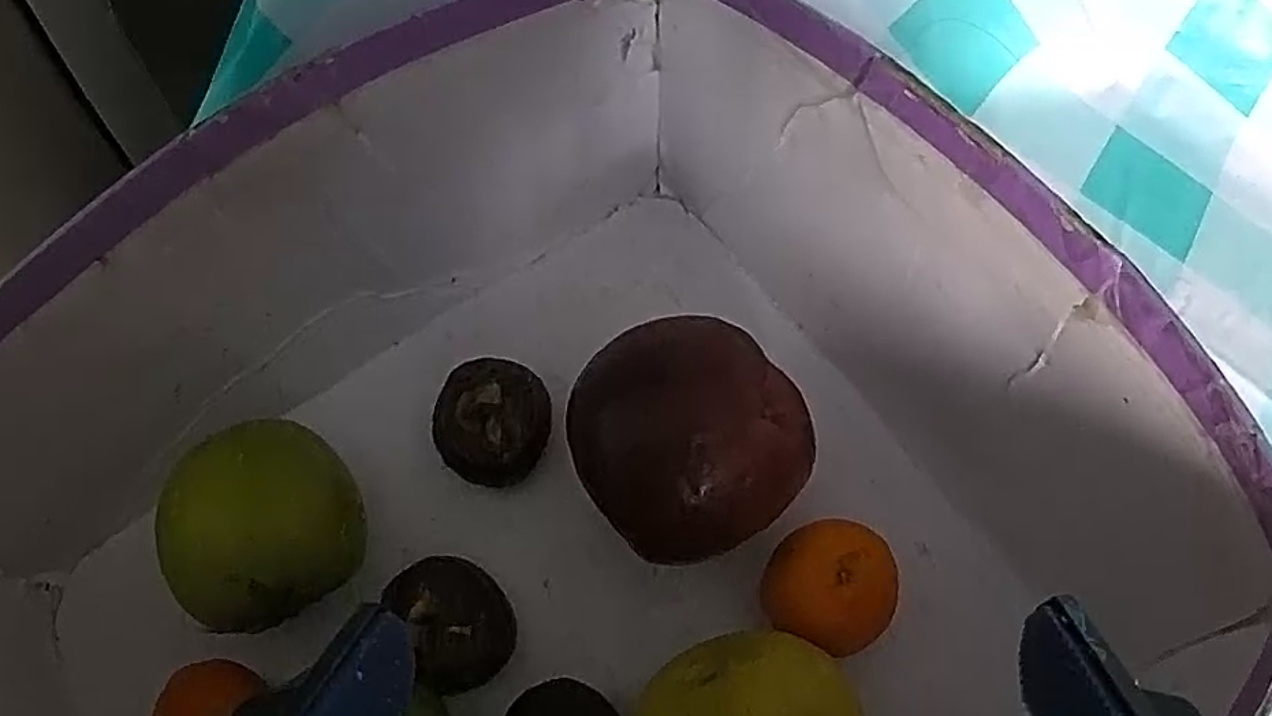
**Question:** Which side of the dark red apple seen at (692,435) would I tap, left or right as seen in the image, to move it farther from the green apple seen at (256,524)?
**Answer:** Left.

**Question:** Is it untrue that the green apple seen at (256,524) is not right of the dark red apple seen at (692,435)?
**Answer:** No.

